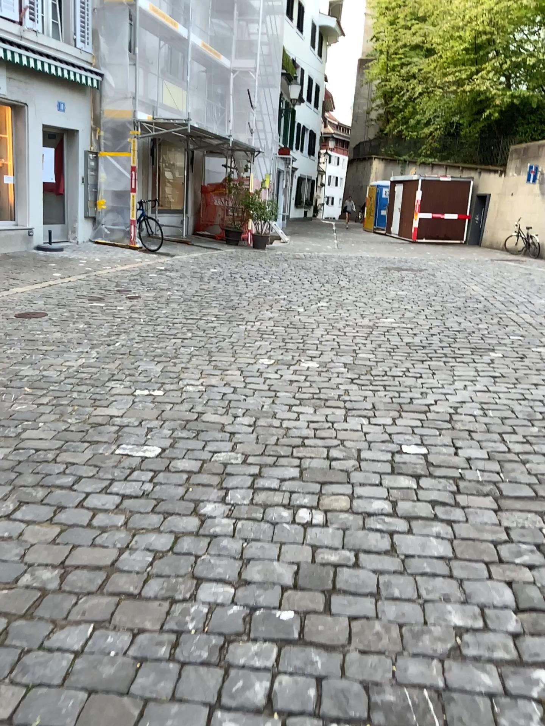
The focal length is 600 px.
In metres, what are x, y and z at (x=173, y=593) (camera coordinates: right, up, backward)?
(-0.33, -0.77, -1.99)

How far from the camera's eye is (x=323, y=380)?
4227 mm

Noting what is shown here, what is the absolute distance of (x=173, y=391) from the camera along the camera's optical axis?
154 inches

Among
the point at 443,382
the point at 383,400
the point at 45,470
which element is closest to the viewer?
the point at 45,470

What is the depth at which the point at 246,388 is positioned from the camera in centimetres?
401

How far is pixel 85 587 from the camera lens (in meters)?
2.01

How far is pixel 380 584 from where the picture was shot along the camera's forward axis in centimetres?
205

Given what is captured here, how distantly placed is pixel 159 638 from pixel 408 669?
725 mm

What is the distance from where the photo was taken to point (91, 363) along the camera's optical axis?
14.7 ft

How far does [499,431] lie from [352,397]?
36.9 inches

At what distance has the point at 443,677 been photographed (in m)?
1.66

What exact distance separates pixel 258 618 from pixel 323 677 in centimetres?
30

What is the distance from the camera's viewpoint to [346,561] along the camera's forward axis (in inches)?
85.4

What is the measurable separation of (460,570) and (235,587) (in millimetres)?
796

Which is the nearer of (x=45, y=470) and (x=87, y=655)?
(x=87, y=655)

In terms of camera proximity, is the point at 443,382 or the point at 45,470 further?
the point at 443,382

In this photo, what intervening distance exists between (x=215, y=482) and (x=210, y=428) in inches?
25.2

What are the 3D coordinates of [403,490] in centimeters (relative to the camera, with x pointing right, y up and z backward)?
(58, -58, -269)

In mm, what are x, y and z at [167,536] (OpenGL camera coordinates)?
(-408, -673, -2311)

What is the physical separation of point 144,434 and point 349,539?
139 cm

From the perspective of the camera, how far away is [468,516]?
249 cm

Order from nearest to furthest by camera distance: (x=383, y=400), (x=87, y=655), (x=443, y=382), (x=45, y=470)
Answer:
(x=87, y=655)
(x=45, y=470)
(x=383, y=400)
(x=443, y=382)
